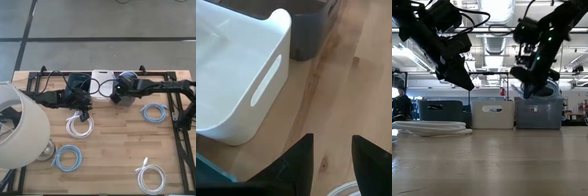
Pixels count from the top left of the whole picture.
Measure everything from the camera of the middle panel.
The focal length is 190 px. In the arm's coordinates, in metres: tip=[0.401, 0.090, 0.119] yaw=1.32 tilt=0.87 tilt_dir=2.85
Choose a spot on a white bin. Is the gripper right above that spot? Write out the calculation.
White bin: at (212, 77)
Spot straight below the gripper: (320, 178)
Offset right in the picture ≈ -0.137 m
Offset up in the picture ≈ 0.117 m
Picture right, in the arm's axes = (cos(yaw), sin(yaw)) = (cos(1.32), sin(1.32)) = (0.248, 0.969)
Picture up, in the arm's axes = (-sin(yaw), cos(yaw)) = (-0.969, 0.248)
Move = offset right * picture right + offset up * picture up = -0.137 * (0.248, 0.969) + 0.117 * (-0.969, 0.248) = (-0.147, -0.104) m
Goal = tip + move = (0.401, 0.090) + (-0.147, -0.104) = (0.254, -0.014) m
Distance to move = sqrt((-0.147)^2 + (-0.104)^2) = 0.180 m
Lined up (within 0.02 m)? 0.180 >= 0.02, so no
